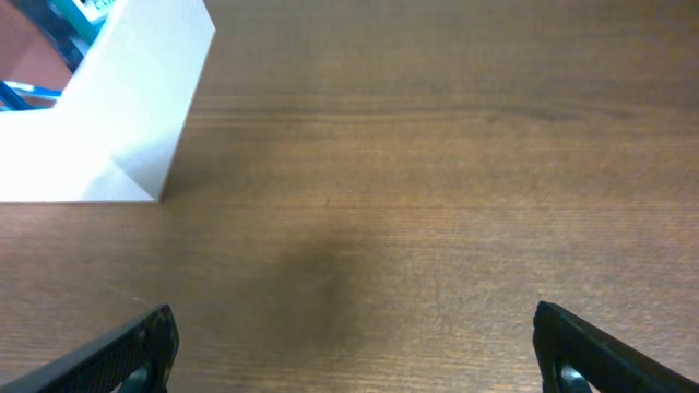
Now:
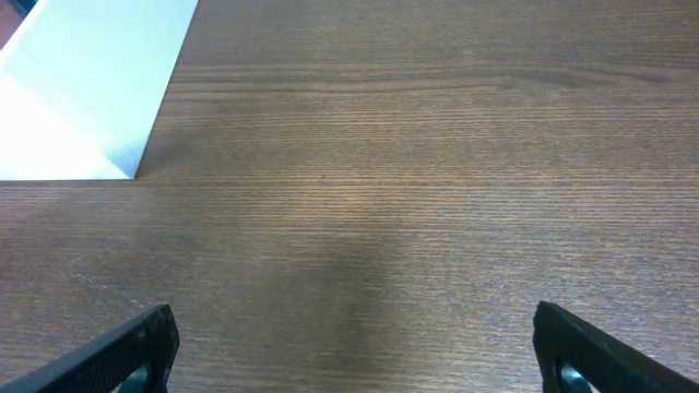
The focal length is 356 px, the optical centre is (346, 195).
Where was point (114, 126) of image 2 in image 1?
[143, 154]
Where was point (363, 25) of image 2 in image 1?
[364, 61]
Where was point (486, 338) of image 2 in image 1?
[471, 345]
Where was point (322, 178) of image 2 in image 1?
[328, 201]
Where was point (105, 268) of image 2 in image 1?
[133, 281]
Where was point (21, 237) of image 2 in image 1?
[57, 252]
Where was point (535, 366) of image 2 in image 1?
[514, 369]
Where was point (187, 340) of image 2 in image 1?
[208, 345]
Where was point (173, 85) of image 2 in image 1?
[192, 114]
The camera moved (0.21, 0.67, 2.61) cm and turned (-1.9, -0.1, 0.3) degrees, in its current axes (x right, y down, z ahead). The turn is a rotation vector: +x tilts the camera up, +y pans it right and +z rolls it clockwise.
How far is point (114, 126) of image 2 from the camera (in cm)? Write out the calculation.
In image 1: (143, 154)
Lens distortion: small
Corrected for the turn = (143, 154) rotated by (1.9, 0.1, -0.3) degrees = (143, 143)
Disparity in x = 143 − 114 = 29 px
Pixels from centre = 143 − 346 = -203 px
Depth = (focal length × move right − pixels from centre × move ahead) / disparity = (356 × 0.21 − (-203) × 2.61) / 29 = (74.76 − (-529.83)) / 29 = 604.59 / 29 = 20.8 cm
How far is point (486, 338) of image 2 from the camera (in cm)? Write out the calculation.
In image 1: (471, 345)
Lens distortion: small
Corrected for the turn = (471, 345) rotated by (1.9, 0.1, -0.3) degrees = (471, 331)
Disparity in x = 471 − 486 = -15 px
Pixels from centre = 471 − 346 = 125 px
Depth = (focal length × move right − pixels from centre × move ahead) / disparity = (356 × 0.21 − 125 × 2.61) / (-15) = (74.76 − 326.25) / (-15) = -251.49 / (-15) = 16.8 cm
